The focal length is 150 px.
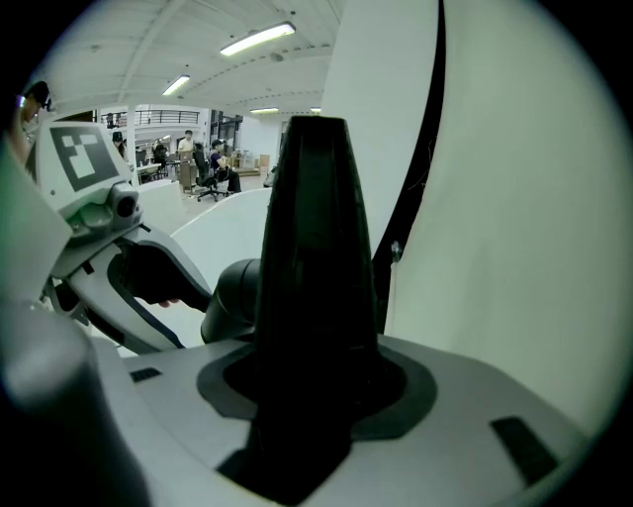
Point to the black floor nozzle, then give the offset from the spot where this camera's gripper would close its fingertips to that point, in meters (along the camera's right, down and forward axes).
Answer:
(317, 248), offset (0.007, -0.057, -0.023)

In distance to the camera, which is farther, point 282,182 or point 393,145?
point 393,145

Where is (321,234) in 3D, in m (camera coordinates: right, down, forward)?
(0.003, -0.012, 0.086)

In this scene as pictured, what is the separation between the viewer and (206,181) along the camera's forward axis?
7.043 feet

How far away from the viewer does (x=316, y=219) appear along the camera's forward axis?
88 millimetres

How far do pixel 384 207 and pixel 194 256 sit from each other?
911mm

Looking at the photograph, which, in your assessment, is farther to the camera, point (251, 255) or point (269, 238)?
point (251, 255)

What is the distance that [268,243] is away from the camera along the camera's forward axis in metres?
0.073

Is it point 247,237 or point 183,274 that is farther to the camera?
point 247,237

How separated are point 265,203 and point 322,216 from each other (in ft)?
3.561

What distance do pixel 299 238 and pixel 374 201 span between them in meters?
0.270

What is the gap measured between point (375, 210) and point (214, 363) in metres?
0.339

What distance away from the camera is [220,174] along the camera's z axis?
2.141 meters

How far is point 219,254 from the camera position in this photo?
2.766ft

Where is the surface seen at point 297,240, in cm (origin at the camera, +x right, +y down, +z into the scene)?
(-1.1, -0.8, 8.3)

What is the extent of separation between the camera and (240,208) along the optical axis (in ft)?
3.124

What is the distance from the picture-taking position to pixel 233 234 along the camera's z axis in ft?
3.072

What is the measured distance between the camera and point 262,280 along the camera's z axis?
0.068 meters
